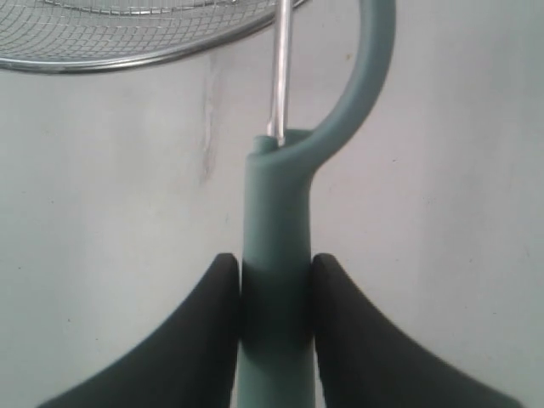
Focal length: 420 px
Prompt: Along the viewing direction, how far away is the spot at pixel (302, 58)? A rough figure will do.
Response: 0.24 metres

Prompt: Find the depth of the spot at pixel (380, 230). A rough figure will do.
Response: 0.23 metres

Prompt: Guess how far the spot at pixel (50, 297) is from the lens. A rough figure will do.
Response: 0.27 metres

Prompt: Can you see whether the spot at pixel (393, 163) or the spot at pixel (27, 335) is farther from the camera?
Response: the spot at pixel (27, 335)

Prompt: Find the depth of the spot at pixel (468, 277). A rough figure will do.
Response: 0.22 metres

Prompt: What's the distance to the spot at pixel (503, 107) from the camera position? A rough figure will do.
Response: 0.22 metres

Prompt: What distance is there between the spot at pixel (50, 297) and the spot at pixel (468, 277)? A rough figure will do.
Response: 0.25 metres

